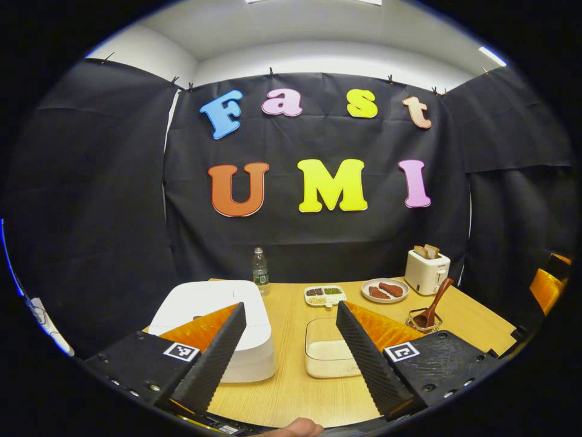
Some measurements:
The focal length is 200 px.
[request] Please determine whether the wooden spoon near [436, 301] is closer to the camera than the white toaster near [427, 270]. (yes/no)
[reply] Yes
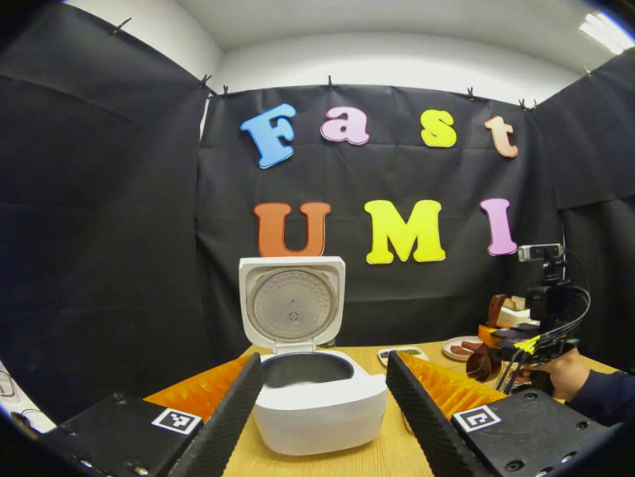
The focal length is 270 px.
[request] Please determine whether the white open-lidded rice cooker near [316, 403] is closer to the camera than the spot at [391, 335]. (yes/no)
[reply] Yes
